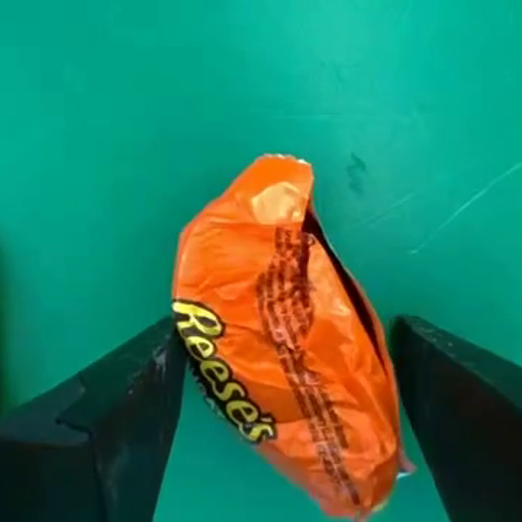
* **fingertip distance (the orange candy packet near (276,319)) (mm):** 24
